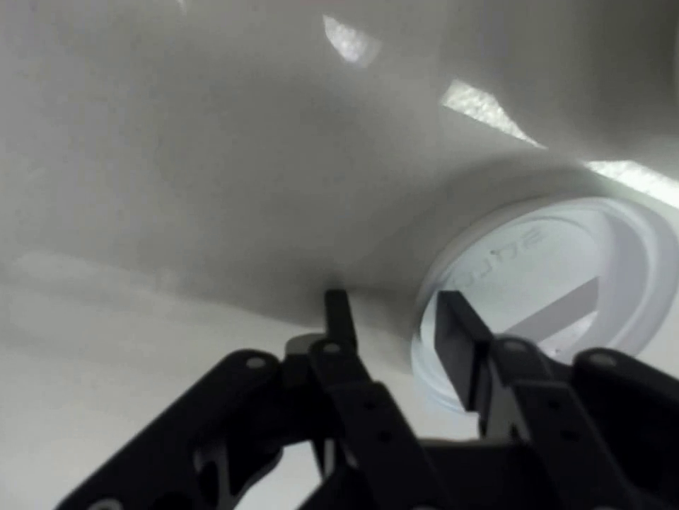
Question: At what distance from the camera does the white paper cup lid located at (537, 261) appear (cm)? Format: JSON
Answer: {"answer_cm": 17.6}

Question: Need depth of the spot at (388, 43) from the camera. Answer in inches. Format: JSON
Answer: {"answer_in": 5.2}

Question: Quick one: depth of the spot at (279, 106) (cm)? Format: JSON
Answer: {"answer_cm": 13.3}

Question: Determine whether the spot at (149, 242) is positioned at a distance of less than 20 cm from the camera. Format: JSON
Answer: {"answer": true}

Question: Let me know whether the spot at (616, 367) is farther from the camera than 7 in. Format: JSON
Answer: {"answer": false}

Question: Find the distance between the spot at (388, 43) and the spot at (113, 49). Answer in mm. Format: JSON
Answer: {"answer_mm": 66}

